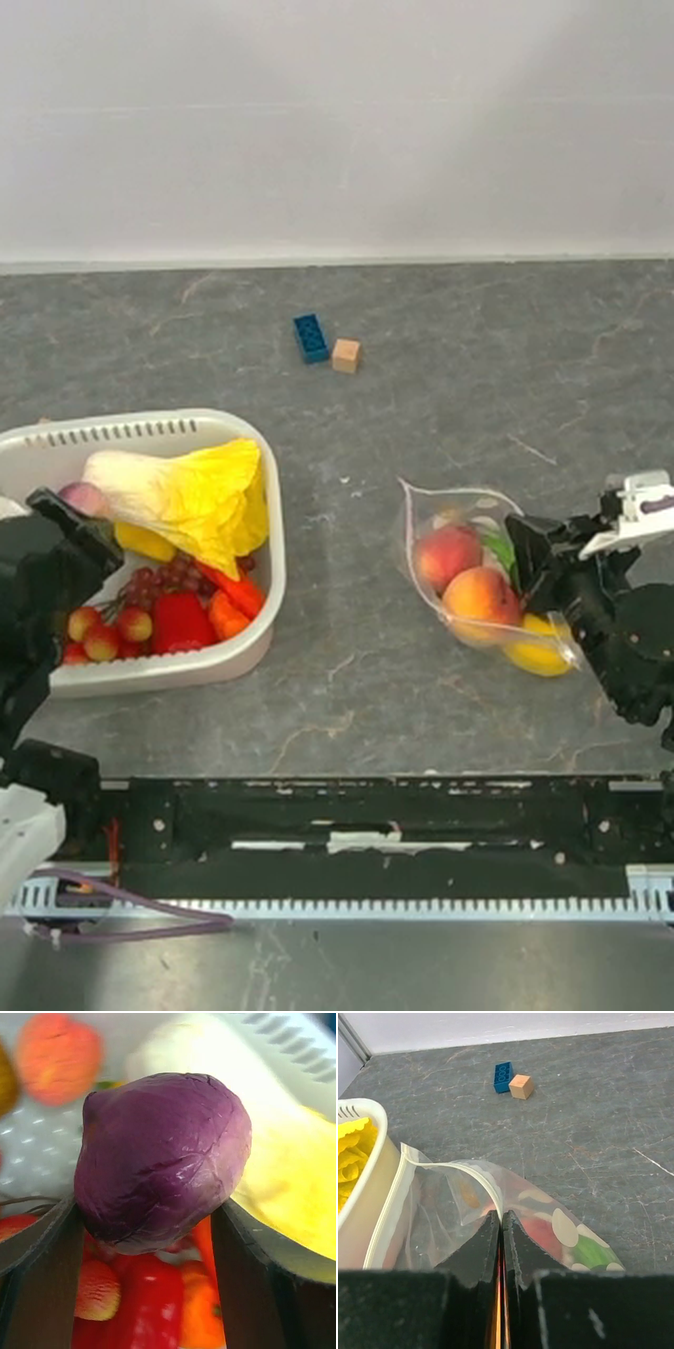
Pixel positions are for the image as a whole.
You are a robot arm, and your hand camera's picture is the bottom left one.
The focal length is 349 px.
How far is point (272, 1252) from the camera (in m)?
0.082
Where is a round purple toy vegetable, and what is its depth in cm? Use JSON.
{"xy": [160, 1156], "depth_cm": 10.3}
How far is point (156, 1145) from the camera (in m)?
0.104
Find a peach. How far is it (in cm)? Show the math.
Location: (57, 1056)
Edges: (17, 1039), (96, 1080)
Apparent size = √((96 - 17)² + (1080 - 1039)²) = 89 px
Real size ≈ 6.0 cm
Depth = focal length × real size / apparent size = 349 × 6.0 / 89 = 23.5 cm
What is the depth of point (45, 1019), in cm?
23.8
